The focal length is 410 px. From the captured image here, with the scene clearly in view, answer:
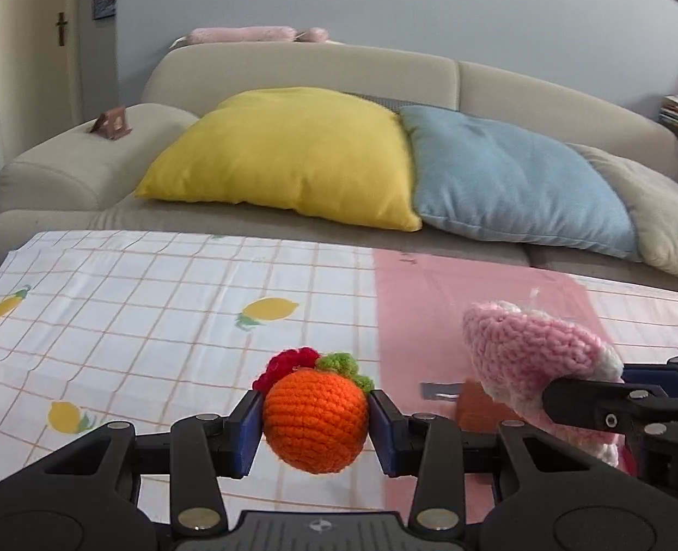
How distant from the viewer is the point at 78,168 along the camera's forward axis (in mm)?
655

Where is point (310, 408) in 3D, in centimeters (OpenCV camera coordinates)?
(-0.9, 4.3, 12.6)

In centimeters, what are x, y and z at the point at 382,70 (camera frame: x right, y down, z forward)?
(13.6, -63.0, 113.0)

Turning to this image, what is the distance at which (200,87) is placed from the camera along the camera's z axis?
3.725 ft

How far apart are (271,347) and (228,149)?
354 millimetres

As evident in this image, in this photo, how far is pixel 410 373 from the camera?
349mm

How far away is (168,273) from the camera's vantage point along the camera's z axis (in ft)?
1.49

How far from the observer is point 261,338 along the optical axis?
37.2 centimetres

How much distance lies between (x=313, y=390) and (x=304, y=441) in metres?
0.02

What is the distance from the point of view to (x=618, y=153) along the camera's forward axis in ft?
3.69

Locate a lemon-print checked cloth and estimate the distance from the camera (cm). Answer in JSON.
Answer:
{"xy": [128, 311], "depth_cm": 38.7}

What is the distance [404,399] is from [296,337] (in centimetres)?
11.9

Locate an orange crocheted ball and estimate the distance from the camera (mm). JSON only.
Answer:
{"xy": [316, 420], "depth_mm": 124}

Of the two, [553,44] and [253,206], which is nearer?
[253,206]

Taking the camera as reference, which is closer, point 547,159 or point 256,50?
point 547,159

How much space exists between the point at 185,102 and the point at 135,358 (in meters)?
1.06

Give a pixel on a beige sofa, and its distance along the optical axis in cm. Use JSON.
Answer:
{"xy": [307, 66], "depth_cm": 113.7}

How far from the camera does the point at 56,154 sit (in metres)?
0.67

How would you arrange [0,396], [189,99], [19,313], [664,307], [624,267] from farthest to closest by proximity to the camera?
[189,99]
[624,267]
[664,307]
[19,313]
[0,396]

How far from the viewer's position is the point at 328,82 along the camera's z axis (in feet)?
3.73
